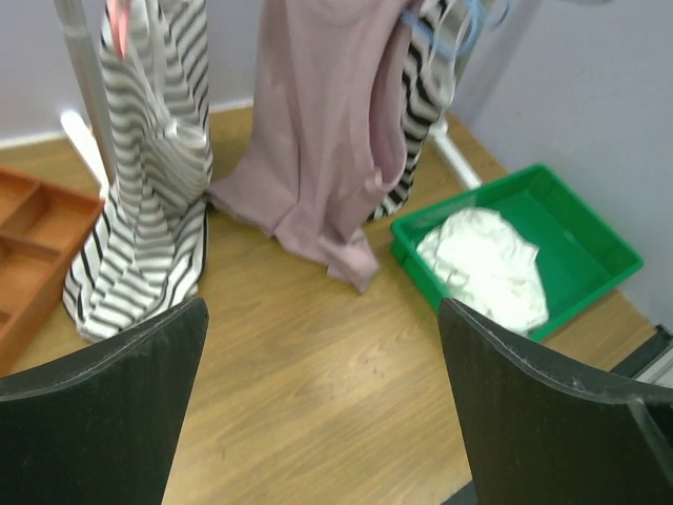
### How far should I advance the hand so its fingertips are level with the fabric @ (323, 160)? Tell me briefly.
Around 31.0 cm forward.

